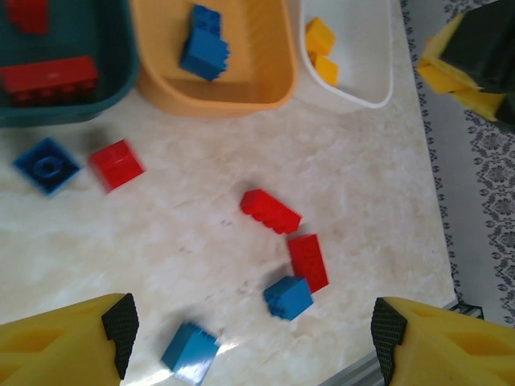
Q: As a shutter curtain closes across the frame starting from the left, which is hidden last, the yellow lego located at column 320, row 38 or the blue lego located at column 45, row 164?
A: the yellow lego
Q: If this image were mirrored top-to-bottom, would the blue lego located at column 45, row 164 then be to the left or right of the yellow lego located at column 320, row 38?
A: left
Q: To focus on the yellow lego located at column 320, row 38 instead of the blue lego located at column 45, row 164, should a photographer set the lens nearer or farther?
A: farther
